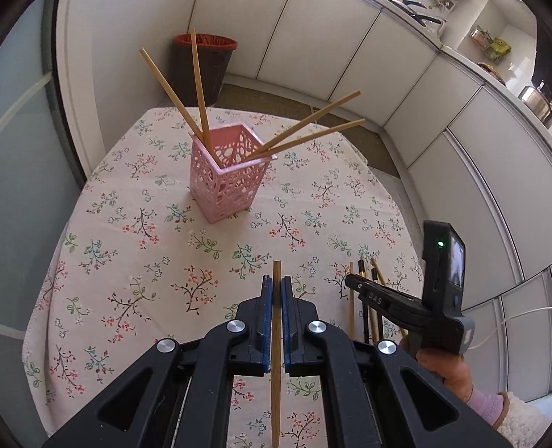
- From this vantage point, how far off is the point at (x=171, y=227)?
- Close to 26.8 centimetres.
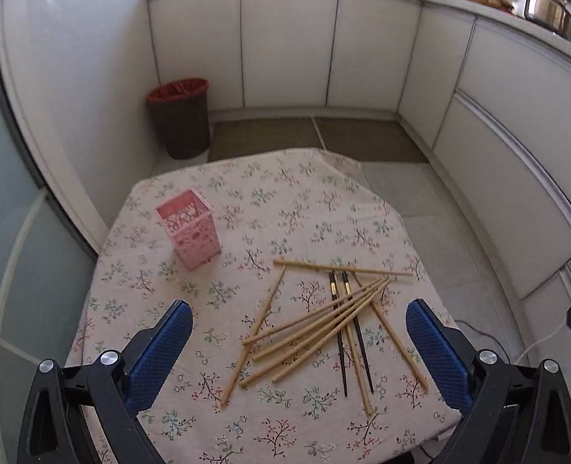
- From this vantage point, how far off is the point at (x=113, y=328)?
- Close to 34.8 centimetres.
